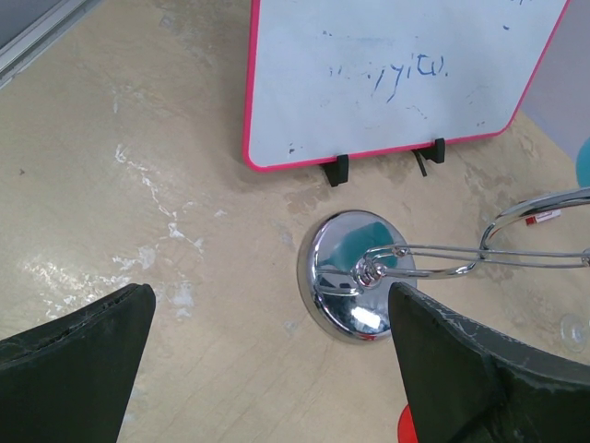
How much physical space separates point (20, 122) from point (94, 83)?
0.074m

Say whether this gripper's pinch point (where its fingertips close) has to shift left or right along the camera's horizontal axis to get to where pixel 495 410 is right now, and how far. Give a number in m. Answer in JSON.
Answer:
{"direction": "right", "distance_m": 0.047}

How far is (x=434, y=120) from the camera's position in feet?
1.573

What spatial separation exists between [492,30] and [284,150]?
276 mm

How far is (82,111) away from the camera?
0.361 metres

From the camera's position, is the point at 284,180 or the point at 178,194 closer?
the point at 178,194

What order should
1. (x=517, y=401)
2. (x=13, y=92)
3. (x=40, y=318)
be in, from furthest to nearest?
(x=13, y=92) → (x=40, y=318) → (x=517, y=401)

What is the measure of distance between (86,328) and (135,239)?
0.894ft

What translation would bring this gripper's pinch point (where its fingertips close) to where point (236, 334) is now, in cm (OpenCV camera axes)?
(-4.6, 8.0, 22.5)

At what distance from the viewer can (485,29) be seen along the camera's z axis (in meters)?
0.436

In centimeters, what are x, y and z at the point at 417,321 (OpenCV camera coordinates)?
(3.6, 2.9, 11.7)

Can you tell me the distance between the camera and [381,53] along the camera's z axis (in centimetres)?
38.4

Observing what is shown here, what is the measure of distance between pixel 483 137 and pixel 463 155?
1.38 inches

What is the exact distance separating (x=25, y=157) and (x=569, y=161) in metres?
0.803

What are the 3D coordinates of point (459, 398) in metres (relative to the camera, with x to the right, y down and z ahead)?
(0.037, 0.040, 0.088)

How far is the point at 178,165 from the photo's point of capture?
388 millimetres

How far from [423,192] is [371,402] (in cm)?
26.9

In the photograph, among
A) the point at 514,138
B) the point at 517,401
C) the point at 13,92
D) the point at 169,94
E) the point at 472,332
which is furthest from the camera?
the point at 514,138

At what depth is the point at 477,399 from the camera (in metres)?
0.080

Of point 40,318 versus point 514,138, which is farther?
point 514,138

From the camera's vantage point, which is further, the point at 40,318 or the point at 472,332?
the point at 40,318

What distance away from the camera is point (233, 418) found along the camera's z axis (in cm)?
35.3

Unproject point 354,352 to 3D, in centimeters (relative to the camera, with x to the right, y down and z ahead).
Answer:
(6.3, 13.9, 42.2)

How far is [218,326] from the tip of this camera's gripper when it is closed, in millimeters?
239

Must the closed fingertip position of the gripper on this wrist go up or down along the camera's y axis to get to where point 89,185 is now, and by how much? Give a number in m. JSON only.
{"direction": "up", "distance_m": 0.059}

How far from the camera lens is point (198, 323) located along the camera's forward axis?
0.360 metres

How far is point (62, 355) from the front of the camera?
88 millimetres
